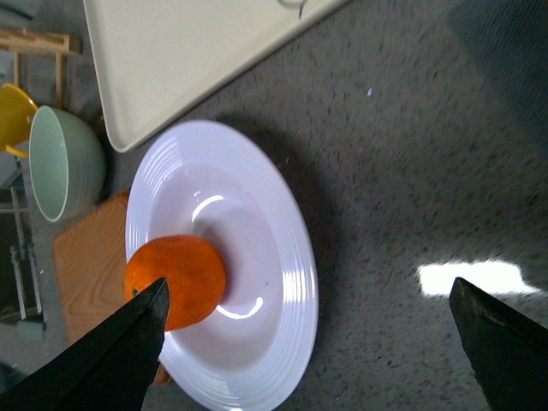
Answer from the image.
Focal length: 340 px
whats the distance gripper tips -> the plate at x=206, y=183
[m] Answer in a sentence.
The Euclidean distance from the gripper fingertips to the plate at x=206, y=183 is 0.195 m.
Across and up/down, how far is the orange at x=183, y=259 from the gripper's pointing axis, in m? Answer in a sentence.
To line the gripper up with the orange at x=183, y=259 in its own frame, it should move 0.076 m left and 0.090 m down.
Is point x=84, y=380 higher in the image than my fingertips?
No.
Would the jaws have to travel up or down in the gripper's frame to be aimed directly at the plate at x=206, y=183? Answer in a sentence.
To aim directly at the plate at x=206, y=183, the end effector must shift, in its own frame, down.
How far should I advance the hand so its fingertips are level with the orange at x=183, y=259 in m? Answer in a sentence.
The orange at x=183, y=259 lies ahead of the gripper tips, along the gripper axis, by 0.126 m.
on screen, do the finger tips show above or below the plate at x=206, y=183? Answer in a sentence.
In the image, the finger tips are below the plate at x=206, y=183.
